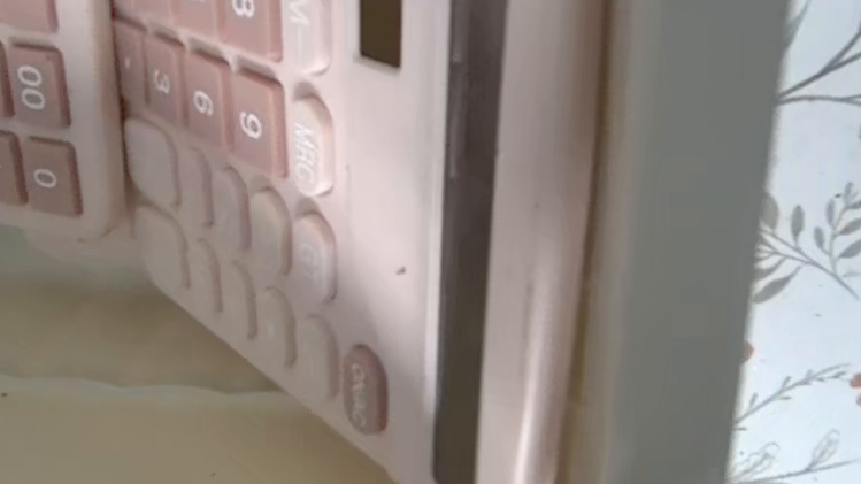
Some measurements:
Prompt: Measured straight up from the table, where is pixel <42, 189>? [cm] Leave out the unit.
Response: 5.4

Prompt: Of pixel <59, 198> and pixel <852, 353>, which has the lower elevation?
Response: pixel <852, 353>

